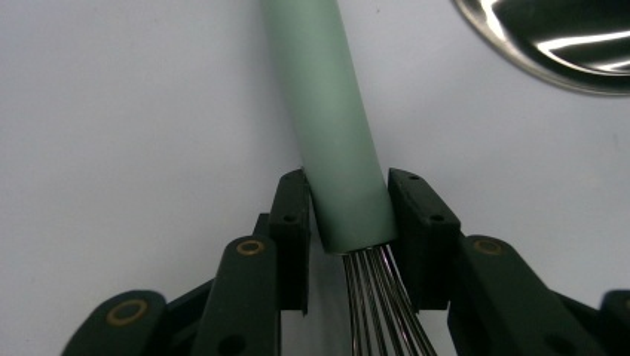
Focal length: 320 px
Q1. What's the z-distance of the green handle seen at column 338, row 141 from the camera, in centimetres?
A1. 8.0 cm

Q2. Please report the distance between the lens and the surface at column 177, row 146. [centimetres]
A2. 11.7 cm

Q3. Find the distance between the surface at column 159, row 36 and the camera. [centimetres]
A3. 12.3 cm

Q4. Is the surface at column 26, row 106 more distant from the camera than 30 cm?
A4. no

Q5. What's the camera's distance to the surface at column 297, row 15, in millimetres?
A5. 84 mm

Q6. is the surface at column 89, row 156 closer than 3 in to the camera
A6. no

